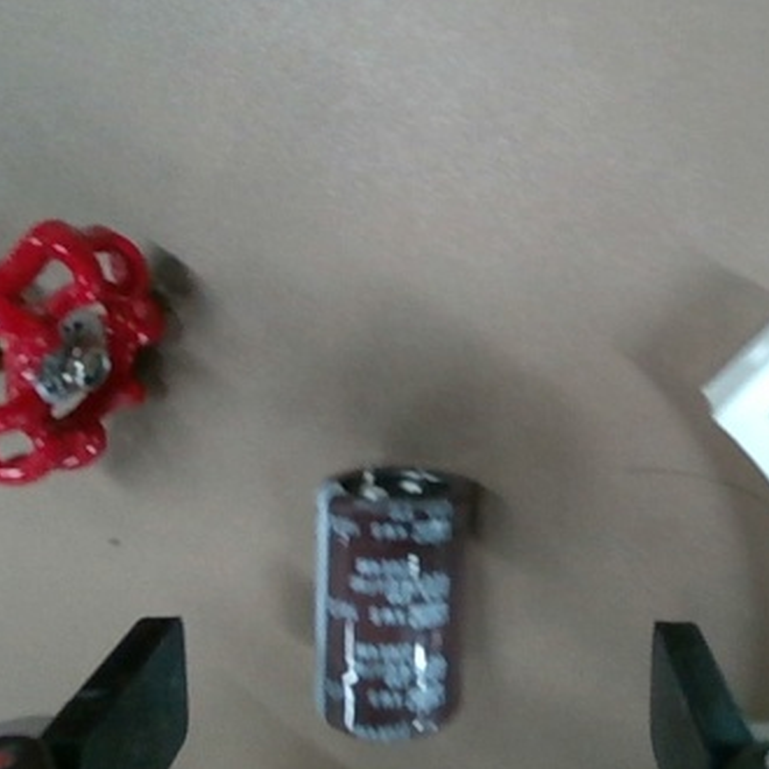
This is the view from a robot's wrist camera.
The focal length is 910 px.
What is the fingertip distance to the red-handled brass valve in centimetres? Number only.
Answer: 8.8
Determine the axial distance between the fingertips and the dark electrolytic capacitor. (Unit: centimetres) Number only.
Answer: 0.5
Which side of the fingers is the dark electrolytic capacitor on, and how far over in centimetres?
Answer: 0.4 to the left
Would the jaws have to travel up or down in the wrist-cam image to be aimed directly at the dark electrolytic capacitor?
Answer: up
